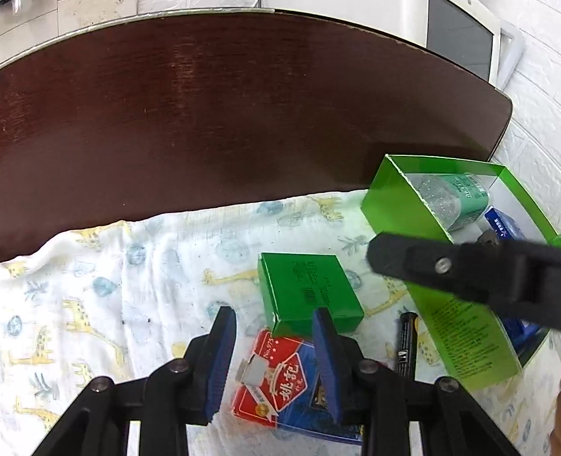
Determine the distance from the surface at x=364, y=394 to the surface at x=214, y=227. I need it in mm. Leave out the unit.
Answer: 173
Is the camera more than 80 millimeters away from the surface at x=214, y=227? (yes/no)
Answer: yes
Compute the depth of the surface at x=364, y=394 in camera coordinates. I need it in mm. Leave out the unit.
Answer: 62
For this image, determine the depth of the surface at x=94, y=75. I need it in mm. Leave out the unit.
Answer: 102
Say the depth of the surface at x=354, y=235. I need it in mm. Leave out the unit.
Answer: 242
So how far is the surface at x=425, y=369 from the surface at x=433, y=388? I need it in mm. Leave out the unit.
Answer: 139
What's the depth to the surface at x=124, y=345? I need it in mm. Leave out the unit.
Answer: 145
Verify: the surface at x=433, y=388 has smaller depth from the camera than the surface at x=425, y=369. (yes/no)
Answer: yes
